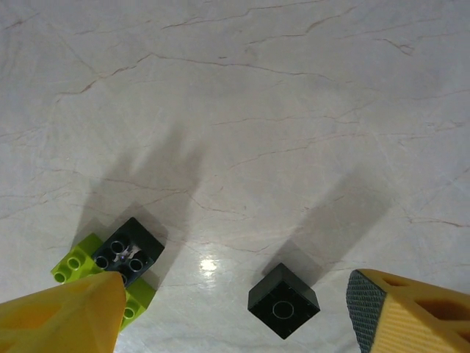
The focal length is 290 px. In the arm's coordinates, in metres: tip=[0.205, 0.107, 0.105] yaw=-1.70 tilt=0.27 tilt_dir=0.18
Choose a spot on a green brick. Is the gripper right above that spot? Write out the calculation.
Green brick: at (70, 267)
Where the gripper would land: (247, 201)
Gap right in the picture ≈ -0.114 m
Gap up in the picture ≈ -0.039 m
Picture right, in the arm's axes = (cos(yaw), sin(yaw)) = (cos(-1.70), sin(-1.70)) = (-0.129, -0.992)
Picture up, in the arm's axes = (-sin(yaw), cos(yaw)) = (0.992, -0.129)
Move = gap right * picture right + gap up * picture up = -0.114 * (-0.129, -0.992) + (-0.039) * (0.992, -0.129) = (-0.024, 0.118) m
Goal = tip + move = (0.205, 0.107) + (-0.024, 0.118) = (0.181, 0.225) m
Distance to move = sqrt((-0.024)^2 + 0.118^2) = 0.120 m
Lined up (within 0.02 m)? 0.120 >= 0.02, so no
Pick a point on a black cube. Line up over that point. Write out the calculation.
Black cube: at (284, 300)
Where the gripper would land: (247, 201)
Gap right in the picture ≈ 0.022 m
Gap up in the picture ≈ -0.057 m
Picture right, in the arm's axes = (cos(yaw), sin(yaw)) = (cos(-1.70), sin(-1.70)) = (-0.129, -0.992)
Picture up, in the arm's axes = (-sin(yaw), cos(yaw)) = (0.992, -0.129)
Move = gap right * picture right + gap up * picture up = 0.022 * (-0.129, -0.992) + (-0.057) * (0.992, -0.129) = (-0.059, -0.014) m
Goal = tip + move = (0.205, 0.107) + (-0.059, -0.014) = (0.146, 0.093) m
Distance to move = sqrt((-0.059)^2 + (-0.014)^2) = 0.061 m
Already lined up (within 0.02 m)? 0.061 >= 0.02, so no
